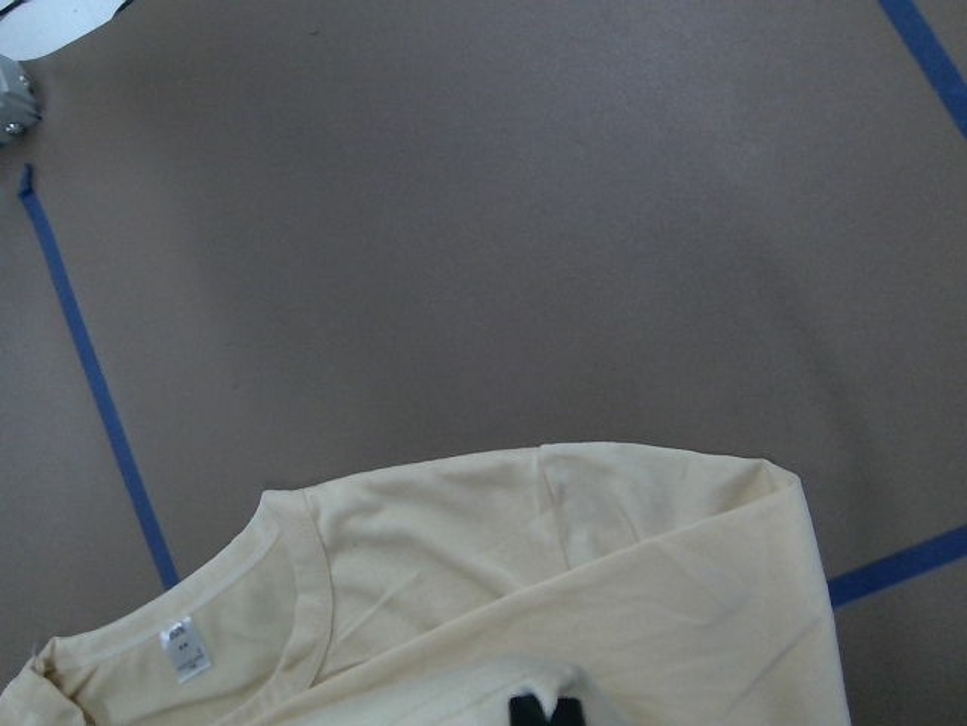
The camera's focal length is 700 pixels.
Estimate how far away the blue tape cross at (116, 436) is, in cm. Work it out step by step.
Actual span ≈ 24.1 cm
Opposite edges: (22, 173), (170, 586)
Apparent span = √((170 − 22)² + (586 − 173)²) = 439 px
Distance from the camera = focal length × actual span / apparent span = 700 × 24.1 / 439 = 38.4 cm
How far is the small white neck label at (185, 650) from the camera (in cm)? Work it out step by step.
Actual span ≈ 2.6 cm
Opposite edges: (173, 625), (197, 674)
Apparent span = √((197 − 173)² + (674 − 625)²) = 55 px
Distance from the camera = focal length × actual span / apparent span = 700 × 2.6 / 55 = 33.1 cm
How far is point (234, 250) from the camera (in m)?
0.34
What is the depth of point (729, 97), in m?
0.28
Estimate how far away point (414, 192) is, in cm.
31.9
